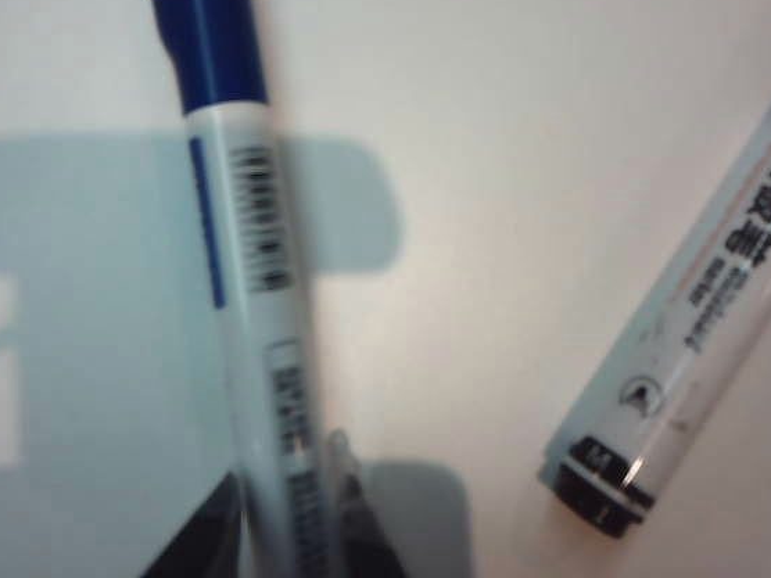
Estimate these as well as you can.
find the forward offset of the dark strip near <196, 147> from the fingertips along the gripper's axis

1.4 inches

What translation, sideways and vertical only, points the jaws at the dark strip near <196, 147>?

left by 0.7 inches, up by 1.7 inches

